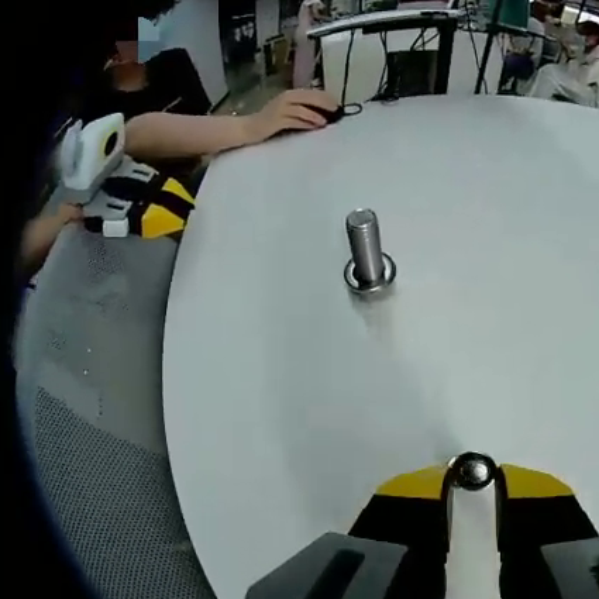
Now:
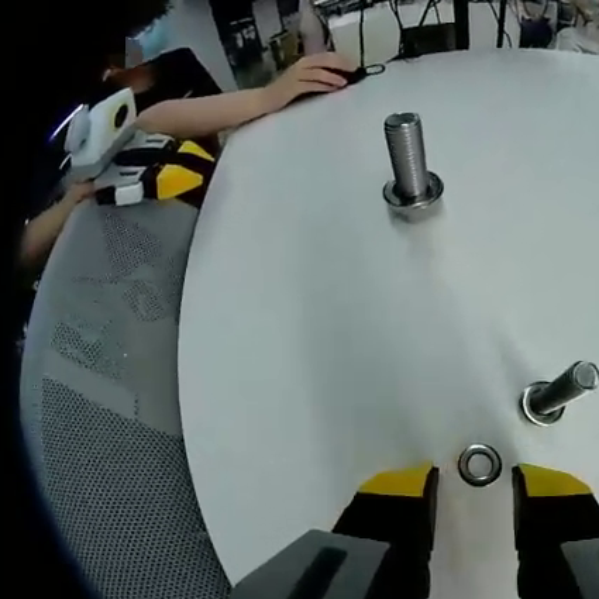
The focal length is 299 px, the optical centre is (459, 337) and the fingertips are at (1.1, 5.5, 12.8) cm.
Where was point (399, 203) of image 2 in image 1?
[357, 285]
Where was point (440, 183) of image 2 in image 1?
[394, 267]
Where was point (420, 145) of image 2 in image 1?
[378, 240]
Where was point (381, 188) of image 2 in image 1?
[342, 268]
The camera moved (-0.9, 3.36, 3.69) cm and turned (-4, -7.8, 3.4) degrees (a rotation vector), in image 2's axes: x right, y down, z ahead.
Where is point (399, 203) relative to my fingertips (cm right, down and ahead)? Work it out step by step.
Same point in image 1: (357, 285)
Lens distortion: too large to triangulate
Depth ≈ 16.3 cm
Right of the camera ≈ -3.6 cm
Down from the camera ≈ -8.0 cm
Offset = (right, down, depth) - fingertips = (-3.6, -8.0, 16.3) - (1.1, 5.5, 12.8) = (-4.7, -13.5, 3.5) cm
Between the fingers? no
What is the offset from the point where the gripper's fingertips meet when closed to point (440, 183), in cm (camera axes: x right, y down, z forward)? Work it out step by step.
Same point in image 1: (394, 267)
Lens distortion: too large to triangulate
Depth ≈ 16.8 cm
Right of the camera ≈ -1.2 cm
Down from the camera ≈ -9.5 cm
Offset = (right, down, depth) - fingertips = (-1.2, -9.5, 16.8) - (1.1, 5.5, 12.8) = (-2.3, -15.0, 4.0) cm
Between the fingers? no
